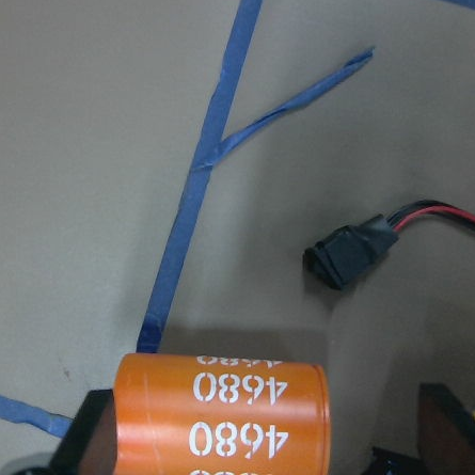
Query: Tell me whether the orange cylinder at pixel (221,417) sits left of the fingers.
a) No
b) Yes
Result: b)
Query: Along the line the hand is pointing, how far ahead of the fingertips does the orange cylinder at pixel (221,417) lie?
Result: 5 millimeters
